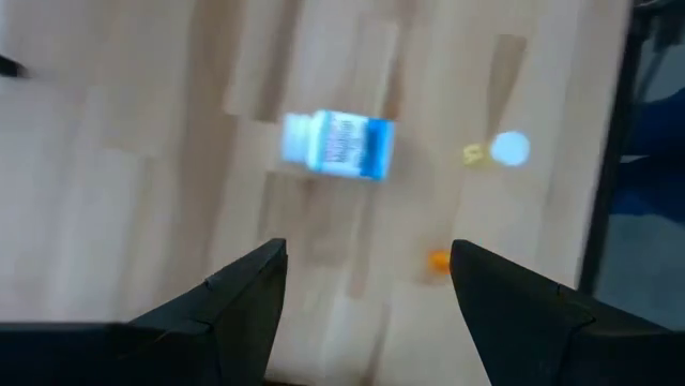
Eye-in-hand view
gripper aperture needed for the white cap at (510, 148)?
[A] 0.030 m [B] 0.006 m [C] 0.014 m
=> A
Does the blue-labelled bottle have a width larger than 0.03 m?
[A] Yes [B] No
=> A
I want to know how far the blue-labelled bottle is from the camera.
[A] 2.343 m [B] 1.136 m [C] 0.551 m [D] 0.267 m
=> D
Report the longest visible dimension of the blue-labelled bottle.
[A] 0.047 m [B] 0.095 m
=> B
